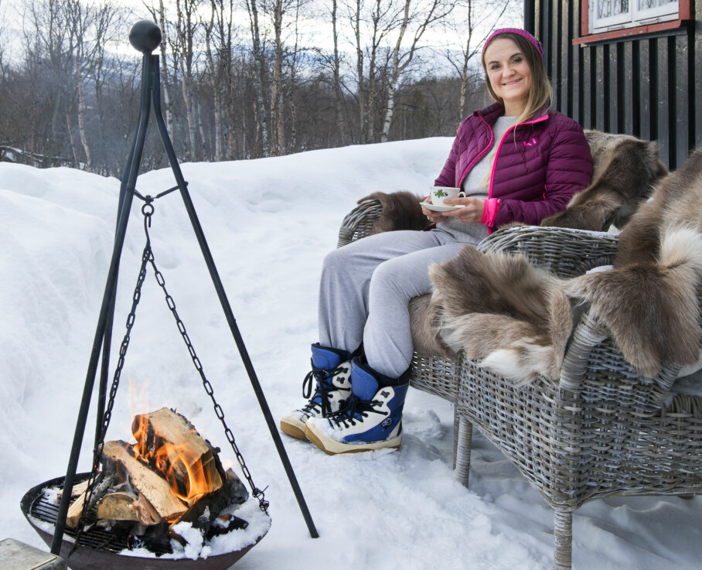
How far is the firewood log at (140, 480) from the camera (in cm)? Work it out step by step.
Endpoints: (105, 442), (180, 515)
Actual size ≈ 22.9 cm
Apparent size = √((180 − 105)² + (515 − 442)²) = 105 px
Focal length ≈ 600 px
Distance = focal length × actual size ÷ apparent size = 600 × 22.9 ÷ 105 = 130.9 cm
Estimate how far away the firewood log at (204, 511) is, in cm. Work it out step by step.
Endpoints: (240, 480), (179, 542)
Actual size ≈ 19.6 cm
Apparent size = √((240 − 179)² + (542 − 480)²) = 87 px
Distance = focal length × actual size ÷ apparent size = 600 × 19.6 ÷ 87 = 135.2 cm
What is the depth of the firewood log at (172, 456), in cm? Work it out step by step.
Endpoints: (140, 414), (214, 492)
Actual size ≈ 24.3 cm
Apparent size = √((214 − 140)² + (492 − 414)²) = 108 px
Distance = focal length × actual size ÷ apparent size = 600 × 24.3 ÷ 108 = 135.0 cm
